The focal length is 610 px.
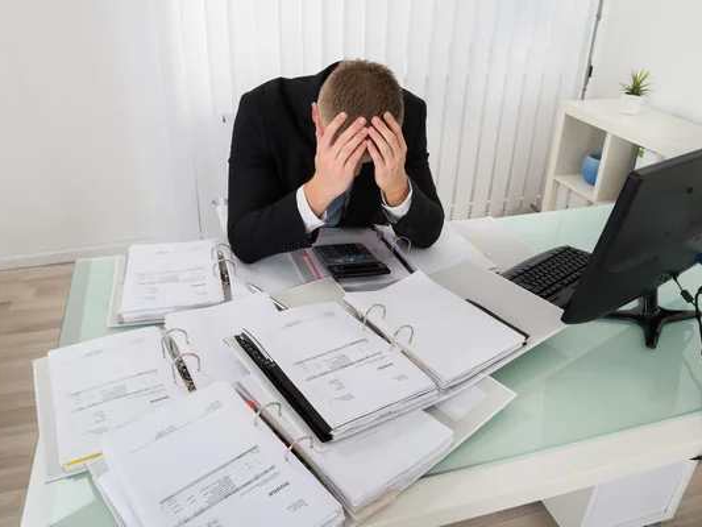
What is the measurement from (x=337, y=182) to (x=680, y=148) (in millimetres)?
1605

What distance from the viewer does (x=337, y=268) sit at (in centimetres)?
133

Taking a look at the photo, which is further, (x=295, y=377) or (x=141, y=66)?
(x=141, y=66)

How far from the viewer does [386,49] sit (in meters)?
2.72

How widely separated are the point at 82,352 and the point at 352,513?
0.56 m

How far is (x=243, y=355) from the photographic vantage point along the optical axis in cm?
101

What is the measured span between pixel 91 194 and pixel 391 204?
6.13ft

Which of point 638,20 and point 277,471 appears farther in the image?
point 638,20

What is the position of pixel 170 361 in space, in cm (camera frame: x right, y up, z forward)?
(-31, -17, 105)

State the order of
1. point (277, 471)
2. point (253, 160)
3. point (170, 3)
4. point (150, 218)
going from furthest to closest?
1. point (150, 218)
2. point (170, 3)
3. point (253, 160)
4. point (277, 471)

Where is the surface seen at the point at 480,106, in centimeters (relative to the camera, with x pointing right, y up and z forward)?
(63, 77, 298)

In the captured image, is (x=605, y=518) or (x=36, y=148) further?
(x=36, y=148)

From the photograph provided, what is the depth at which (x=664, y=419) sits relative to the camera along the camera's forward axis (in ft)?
3.33

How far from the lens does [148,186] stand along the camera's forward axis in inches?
111

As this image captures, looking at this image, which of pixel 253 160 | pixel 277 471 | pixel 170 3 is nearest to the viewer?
pixel 277 471

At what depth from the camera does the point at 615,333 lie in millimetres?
1216

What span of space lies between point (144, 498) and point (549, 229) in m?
1.23

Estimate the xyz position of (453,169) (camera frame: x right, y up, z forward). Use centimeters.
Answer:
(53, 48, 313)

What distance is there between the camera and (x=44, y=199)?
2.75 meters

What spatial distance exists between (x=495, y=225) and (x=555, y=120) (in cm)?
178

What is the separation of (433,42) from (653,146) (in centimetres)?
106

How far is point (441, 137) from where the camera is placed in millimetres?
3015

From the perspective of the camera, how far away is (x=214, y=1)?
95.7 inches
